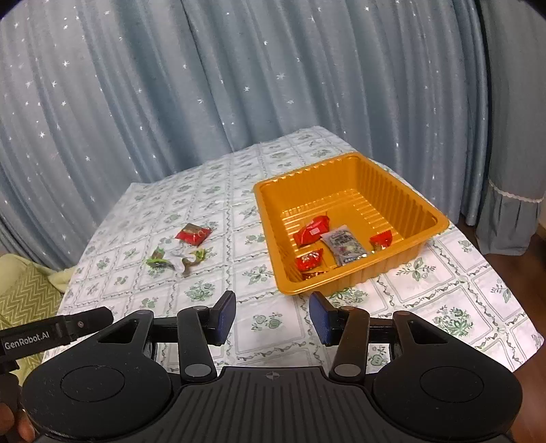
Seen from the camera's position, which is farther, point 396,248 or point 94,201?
point 94,201

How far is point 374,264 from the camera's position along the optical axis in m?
0.283

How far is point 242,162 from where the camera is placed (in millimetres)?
766

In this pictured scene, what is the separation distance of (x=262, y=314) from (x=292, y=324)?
0.045 metres

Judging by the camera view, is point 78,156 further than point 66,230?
No

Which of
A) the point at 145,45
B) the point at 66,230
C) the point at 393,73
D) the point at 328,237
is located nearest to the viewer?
the point at 328,237

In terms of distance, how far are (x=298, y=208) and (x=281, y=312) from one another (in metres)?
0.228

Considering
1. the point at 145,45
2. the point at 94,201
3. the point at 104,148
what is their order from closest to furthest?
the point at 145,45 → the point at 104,148 → the point at 94,201

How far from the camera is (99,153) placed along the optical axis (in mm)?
822

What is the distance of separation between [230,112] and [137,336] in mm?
901

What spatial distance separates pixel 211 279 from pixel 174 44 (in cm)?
76.3

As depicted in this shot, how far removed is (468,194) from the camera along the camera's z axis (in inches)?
44.28

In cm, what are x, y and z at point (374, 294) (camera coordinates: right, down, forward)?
(12.5, 7.1, 28.9)

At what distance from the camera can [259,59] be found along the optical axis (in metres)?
0.739

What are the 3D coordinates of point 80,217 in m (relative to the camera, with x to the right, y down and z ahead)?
(-0.896, -0.087, 0.944)

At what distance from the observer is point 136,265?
493 mm

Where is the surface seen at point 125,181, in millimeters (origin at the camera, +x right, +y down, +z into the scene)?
(-608, -226, 915)

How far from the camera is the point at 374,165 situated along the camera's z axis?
399mm

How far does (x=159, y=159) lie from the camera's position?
35.78 inches

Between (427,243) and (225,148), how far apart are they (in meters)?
0.764

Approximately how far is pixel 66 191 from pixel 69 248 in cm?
37.7

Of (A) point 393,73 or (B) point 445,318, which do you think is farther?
(A) point 393,73

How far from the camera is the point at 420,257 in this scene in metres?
0.306
